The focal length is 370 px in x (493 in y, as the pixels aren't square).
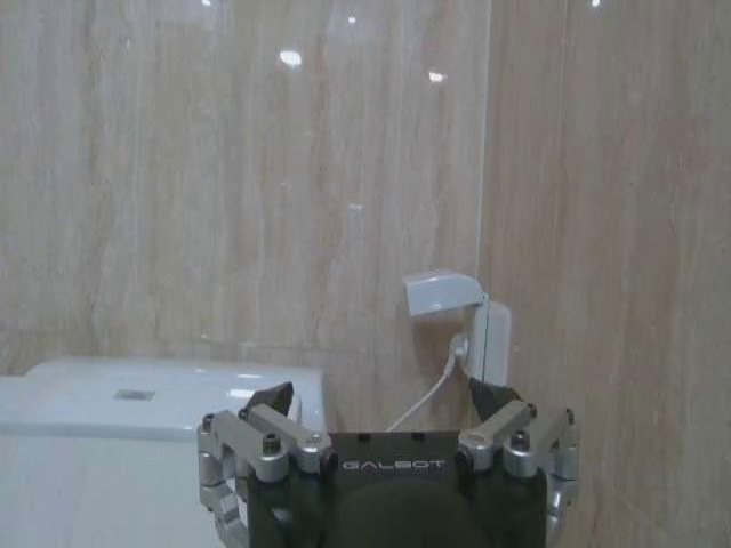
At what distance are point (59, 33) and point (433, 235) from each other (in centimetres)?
61.4

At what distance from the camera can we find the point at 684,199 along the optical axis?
24.0 centimetres

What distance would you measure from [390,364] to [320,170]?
25.8 cm

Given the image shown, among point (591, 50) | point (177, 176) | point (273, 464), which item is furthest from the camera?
point (177, 176)

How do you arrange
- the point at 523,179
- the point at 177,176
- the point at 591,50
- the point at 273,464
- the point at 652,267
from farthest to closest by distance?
the point at 177,176 → the point at 523,179 → the point at 591,50 → the point at 652,267 → the point at 273,464

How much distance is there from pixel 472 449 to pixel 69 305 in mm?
717

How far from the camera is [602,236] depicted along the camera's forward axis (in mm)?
318

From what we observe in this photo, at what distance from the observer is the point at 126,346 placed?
0.598 meters

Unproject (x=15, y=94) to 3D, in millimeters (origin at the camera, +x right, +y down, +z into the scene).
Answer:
(-526, -214, 548)

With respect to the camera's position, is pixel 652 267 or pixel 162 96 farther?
pixel 162 96

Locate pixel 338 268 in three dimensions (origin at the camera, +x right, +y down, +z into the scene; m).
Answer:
(-0.047, -0.019, 0.595)

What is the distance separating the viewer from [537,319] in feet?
1.390

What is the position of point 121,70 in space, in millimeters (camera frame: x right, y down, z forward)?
(-375, -246, 556)

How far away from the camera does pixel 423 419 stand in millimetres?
566

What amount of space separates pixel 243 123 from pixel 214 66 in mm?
79

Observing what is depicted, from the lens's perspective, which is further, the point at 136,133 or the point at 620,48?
the point at 136,133

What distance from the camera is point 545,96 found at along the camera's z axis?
417mm

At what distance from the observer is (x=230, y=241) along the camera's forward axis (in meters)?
0.587

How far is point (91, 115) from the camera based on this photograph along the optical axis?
55.6 cm

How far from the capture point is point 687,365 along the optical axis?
0.235 metres

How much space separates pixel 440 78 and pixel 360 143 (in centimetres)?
15.0

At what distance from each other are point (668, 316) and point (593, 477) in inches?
5.22
